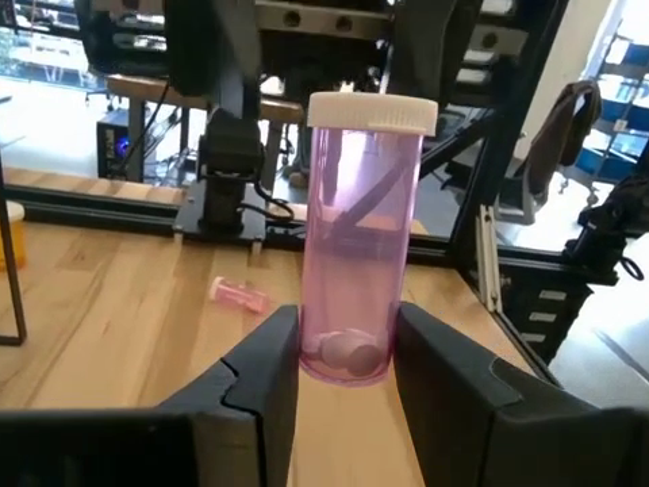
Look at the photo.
2 inches: is the pink bottle near [372, 126] wider than that? (Y/N) N
What does the pink bottle near [372, 126] measure lengthwise in inches? 2.5 inches
